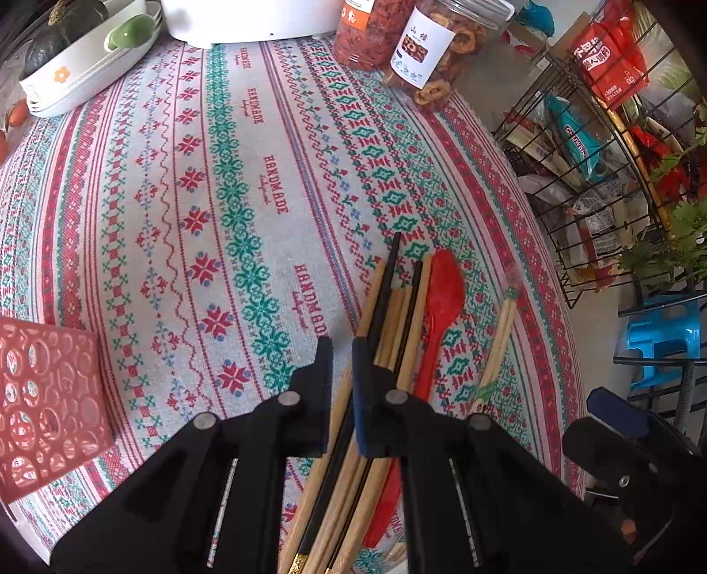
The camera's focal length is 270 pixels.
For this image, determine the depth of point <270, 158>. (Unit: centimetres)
14.9 cm
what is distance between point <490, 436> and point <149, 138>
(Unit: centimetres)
23.5 cm
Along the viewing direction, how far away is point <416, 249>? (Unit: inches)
6.0 in
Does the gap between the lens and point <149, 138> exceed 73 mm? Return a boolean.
True
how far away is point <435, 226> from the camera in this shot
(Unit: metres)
0.160 m
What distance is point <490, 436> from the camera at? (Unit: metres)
0.053 m
